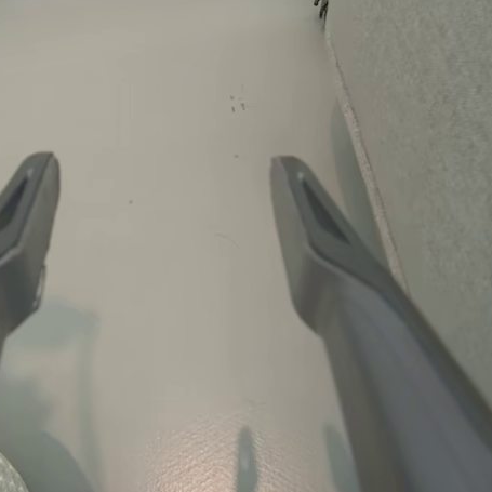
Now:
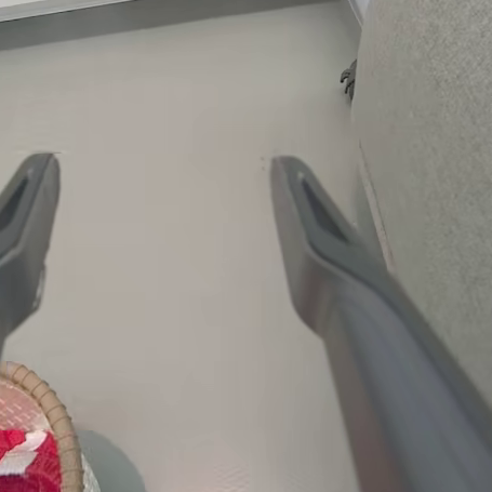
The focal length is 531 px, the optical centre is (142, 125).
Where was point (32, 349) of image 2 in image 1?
out of view
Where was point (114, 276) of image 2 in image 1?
[59, 239]
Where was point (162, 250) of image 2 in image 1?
[115, 207]
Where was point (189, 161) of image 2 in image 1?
[146, 104]
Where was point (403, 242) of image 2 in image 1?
[407, 175]
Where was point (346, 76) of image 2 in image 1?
out of view
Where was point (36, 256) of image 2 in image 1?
on the gripper
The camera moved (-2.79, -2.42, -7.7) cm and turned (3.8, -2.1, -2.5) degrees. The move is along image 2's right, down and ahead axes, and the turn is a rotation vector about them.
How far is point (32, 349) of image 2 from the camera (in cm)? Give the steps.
In image 1: out of view, so can't triangulate
Estimated depth ~ 45.3 cm
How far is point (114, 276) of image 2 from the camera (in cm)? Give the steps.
In image 1: (59, 239)
Lens distortion: small
Without the rotation = (59, 239) rotated by (-3.8, 2.1, 2.5) degrees = (72, 272)
Shift in x = 72 - 114 = -42 px
Pixels from centre = 72 - 142 = -70 px
Depth = (focal length * move right - pixels from centre * move ahead) / shift = (531 * (-2.79) - (-70) * (-7.7)) / (-42) = (-1481.49 - 539) / (-42) = -2020.49 / (-42) = 48.1 cm
